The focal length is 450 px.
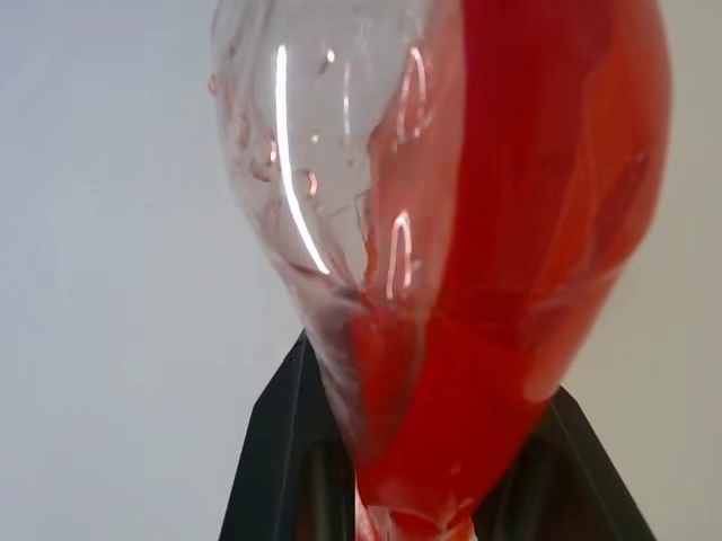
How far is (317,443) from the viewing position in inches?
2.37

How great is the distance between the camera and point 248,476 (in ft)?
0.187

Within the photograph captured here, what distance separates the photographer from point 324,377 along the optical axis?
6.7 centimetres

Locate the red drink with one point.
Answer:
[530,225]

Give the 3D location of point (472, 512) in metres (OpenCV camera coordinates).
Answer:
(0.017, 0.037, 0.068)

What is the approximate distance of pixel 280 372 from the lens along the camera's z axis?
7.2cm

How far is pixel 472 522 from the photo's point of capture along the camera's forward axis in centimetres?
6.8

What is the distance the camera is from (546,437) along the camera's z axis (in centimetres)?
6.4

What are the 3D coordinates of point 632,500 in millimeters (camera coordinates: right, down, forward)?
(37, 31, 59)

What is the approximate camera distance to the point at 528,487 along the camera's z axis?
0.066 m

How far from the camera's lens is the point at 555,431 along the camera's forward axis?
0.064 metres
